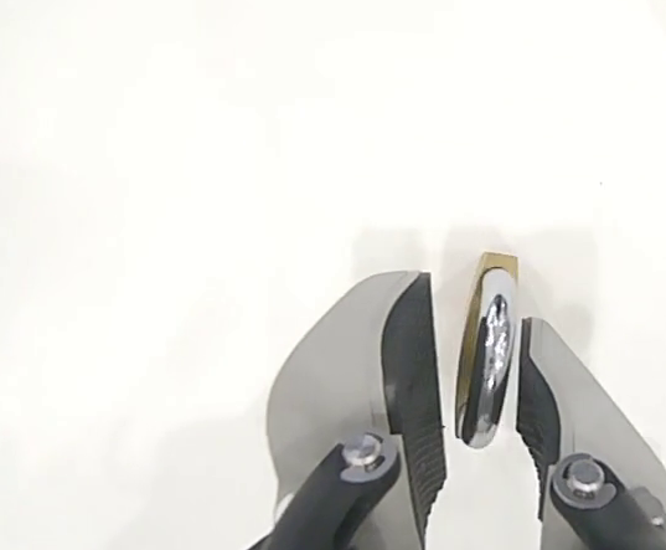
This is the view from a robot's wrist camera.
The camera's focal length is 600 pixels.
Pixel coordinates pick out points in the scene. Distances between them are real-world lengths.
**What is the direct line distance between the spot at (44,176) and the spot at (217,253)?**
5.2 centimetres

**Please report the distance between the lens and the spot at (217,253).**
17.9 centimetres

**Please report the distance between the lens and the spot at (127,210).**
18.4 centimetres

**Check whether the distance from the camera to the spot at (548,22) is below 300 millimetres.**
yes

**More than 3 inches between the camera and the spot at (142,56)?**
yes

